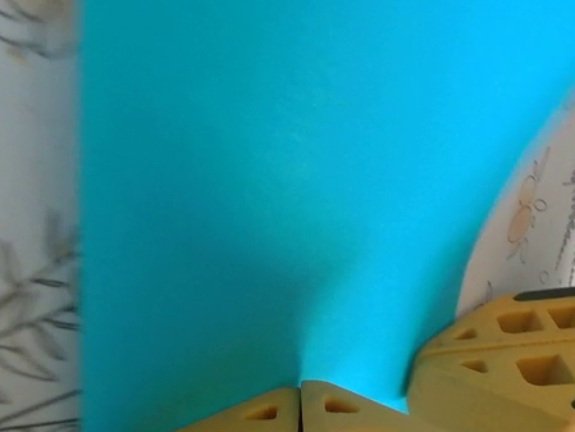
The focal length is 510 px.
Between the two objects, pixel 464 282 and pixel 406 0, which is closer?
pixel 406 0

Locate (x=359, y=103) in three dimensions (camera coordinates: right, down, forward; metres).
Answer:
(0.012, -0.018, 0.083)

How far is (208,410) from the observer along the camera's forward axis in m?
0.08

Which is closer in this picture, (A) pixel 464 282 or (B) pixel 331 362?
(B) pixel 331 362

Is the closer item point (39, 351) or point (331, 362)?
point (39, 351)

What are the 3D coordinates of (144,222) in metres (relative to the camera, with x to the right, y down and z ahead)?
(-0.018, 0.001, 0.063)

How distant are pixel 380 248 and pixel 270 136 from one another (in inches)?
1.53

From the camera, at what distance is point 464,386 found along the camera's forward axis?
0.11 m

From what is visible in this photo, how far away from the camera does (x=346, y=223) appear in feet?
0.30

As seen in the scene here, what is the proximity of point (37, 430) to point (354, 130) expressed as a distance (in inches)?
2.46

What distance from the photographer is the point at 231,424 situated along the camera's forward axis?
7.4 centimetres

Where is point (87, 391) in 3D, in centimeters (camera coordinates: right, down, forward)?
(-2.6, 2.3, 6.5)

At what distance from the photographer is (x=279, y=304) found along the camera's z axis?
85mm

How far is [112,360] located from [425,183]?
0.07 metres

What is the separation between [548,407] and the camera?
0.10m

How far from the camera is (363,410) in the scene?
3.05 inches

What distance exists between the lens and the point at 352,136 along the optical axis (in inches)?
3.31

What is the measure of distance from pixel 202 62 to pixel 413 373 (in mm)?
92

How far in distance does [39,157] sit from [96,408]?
0.113 feet

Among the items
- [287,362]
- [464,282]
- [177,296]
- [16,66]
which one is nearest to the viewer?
[16,66]

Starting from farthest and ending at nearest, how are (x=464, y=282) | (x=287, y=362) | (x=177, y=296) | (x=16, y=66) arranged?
1. (x=464, y=282)
2. (x=287, y=362)
3. (x=177, y=296)
4. (x=16, y=66)

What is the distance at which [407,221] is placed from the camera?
104mm

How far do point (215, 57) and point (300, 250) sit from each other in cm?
3.5
